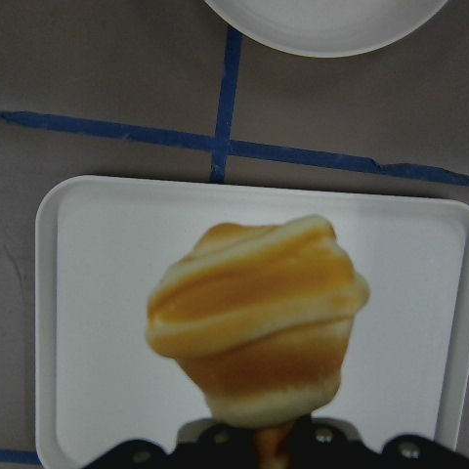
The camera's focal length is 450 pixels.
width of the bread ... 5.3 centimetres
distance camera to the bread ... 11.3 centimetres
